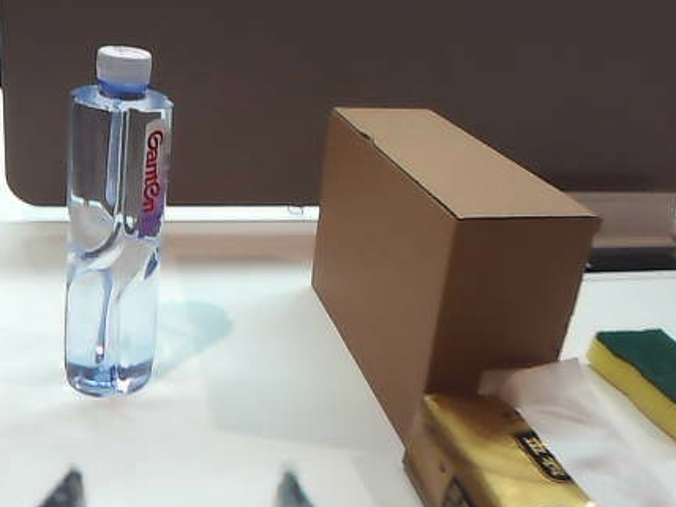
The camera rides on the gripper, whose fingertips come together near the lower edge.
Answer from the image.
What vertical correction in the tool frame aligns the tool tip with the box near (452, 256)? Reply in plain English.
The gripper should go 14.2 centimetres down.
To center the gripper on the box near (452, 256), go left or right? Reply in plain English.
Going by the photo, right.
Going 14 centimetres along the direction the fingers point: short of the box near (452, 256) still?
yep
